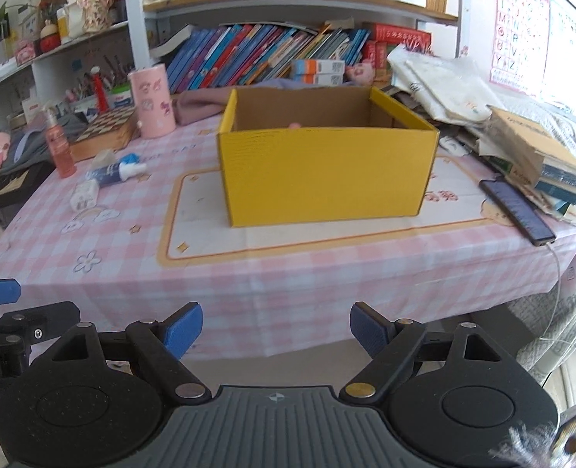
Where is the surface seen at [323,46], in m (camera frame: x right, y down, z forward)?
(0.110, -0.546, 0.715)

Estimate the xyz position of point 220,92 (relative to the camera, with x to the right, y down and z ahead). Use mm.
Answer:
(-165, -358, 654)

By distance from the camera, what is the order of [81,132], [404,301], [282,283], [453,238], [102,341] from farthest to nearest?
1. [81,132]
2. [404,301]
3. [453,238]
4. [282,283]
5. [102,341]

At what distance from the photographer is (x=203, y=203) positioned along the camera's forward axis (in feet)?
1.226

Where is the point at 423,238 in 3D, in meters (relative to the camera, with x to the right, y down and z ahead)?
(0.163, 0.004, 0.321)

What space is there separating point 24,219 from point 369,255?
567 millimetres

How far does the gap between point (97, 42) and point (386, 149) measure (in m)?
1.101

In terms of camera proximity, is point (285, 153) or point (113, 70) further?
point (113, 70)

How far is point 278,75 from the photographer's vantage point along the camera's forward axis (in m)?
0.754

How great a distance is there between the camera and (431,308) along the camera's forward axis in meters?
0.384

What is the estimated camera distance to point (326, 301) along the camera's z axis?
324mm

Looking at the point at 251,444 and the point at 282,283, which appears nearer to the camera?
the point at 251,444

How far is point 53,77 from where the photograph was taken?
63.7cm

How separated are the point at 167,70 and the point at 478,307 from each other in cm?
95.2

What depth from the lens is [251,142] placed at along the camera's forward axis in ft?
0.870

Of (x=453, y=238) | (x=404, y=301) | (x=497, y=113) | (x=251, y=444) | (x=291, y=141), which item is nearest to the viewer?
(x=251, y=444)

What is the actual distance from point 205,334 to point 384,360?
12.57 inches

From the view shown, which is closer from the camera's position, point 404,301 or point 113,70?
point 404,301

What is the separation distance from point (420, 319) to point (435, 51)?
879 millimetres

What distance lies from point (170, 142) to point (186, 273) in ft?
1.229

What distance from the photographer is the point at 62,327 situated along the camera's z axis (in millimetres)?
115

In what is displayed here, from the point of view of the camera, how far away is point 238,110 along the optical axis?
438 mm

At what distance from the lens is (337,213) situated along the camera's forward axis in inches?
13.13
